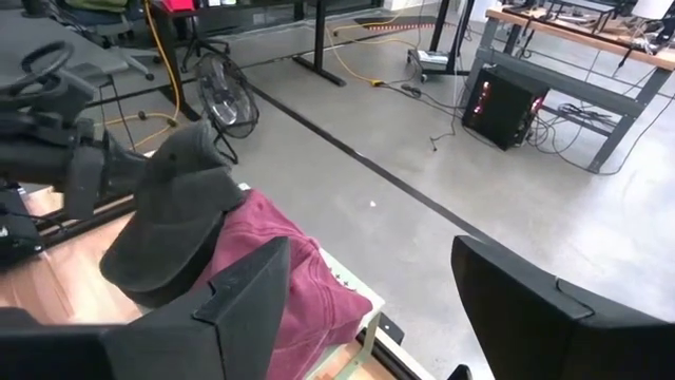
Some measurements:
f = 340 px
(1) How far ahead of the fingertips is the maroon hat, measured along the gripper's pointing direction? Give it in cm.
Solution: around 17.6 centimeters
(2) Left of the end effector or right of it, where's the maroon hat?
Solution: left
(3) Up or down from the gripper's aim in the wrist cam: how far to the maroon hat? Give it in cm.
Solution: down 16.9 centimeters
